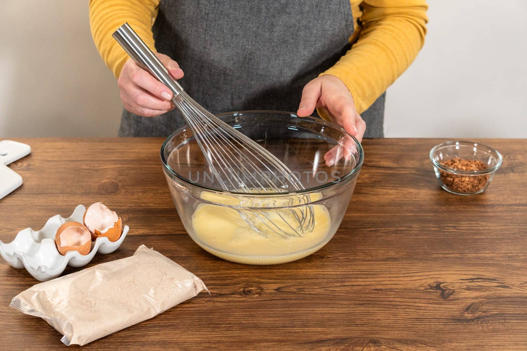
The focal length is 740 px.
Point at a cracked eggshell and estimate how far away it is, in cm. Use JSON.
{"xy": [102, 222], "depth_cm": 86.0}
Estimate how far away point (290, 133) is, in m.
1.000
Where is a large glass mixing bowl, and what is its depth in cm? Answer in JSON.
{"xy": [266, 210], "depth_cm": 80.5}
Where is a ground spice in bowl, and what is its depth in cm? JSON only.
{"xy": [463, 179], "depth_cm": 98.7}
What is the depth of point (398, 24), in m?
1.136
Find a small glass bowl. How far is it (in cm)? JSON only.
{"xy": [462, 176], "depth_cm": 98.6}
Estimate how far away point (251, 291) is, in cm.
81.5
